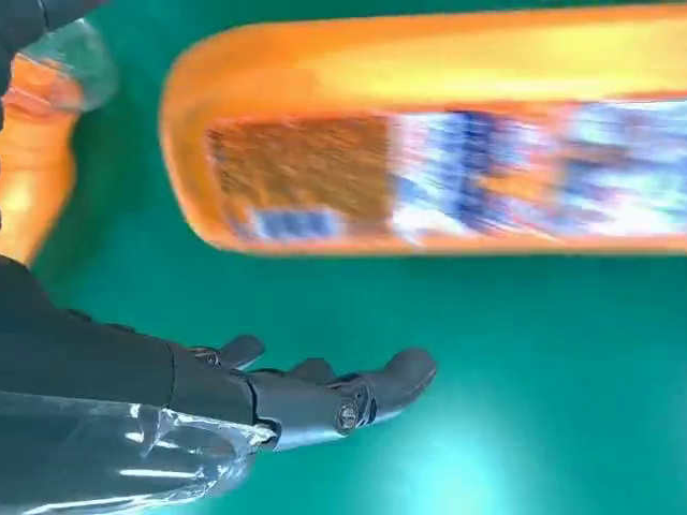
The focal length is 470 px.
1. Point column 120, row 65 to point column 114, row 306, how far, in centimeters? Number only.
18.8
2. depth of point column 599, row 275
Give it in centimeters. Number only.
26.5
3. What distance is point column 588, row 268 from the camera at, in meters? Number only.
0.264
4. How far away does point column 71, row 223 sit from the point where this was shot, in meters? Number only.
0.308
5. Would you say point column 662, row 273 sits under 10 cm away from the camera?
Nope.
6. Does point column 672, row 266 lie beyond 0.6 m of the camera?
Nope.
